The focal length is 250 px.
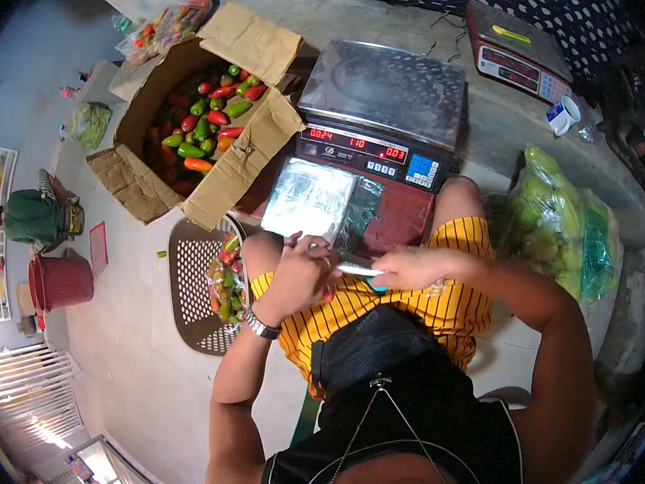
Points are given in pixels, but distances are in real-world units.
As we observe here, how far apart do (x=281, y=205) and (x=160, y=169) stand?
36.9 cm

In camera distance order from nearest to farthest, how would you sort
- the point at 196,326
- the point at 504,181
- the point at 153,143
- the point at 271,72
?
the point at 271,72, the point at 153,143, the point at 196,326, the point at 504,181

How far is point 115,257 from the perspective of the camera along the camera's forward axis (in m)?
1.19

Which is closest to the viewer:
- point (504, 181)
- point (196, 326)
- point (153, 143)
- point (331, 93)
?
point (331, 93)

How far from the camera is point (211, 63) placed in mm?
532

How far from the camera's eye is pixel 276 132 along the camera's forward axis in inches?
19.19

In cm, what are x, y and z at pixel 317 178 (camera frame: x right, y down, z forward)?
(-1.2, -14.9, 57.4)

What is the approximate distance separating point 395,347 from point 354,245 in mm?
252

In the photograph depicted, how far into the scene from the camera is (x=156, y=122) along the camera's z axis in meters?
0.54

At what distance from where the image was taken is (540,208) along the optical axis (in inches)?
18.11

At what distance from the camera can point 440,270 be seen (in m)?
0.33

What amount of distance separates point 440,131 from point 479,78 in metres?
0.32

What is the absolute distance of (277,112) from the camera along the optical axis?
17.93 inches

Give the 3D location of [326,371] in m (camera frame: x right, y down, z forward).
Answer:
(0.008, 0.239, 0.416)

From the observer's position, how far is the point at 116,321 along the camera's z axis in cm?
113.6

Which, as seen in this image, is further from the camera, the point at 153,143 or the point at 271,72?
the point at 153,143

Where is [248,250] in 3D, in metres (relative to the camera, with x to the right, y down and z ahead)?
(-0.175, 0.020, 0.572)

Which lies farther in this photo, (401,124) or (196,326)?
(196,326)

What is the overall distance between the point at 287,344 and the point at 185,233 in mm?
534

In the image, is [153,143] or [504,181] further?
[504,181]

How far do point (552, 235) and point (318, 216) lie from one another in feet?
2.02

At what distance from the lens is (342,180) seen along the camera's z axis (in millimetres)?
563

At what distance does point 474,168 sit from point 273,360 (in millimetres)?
1169
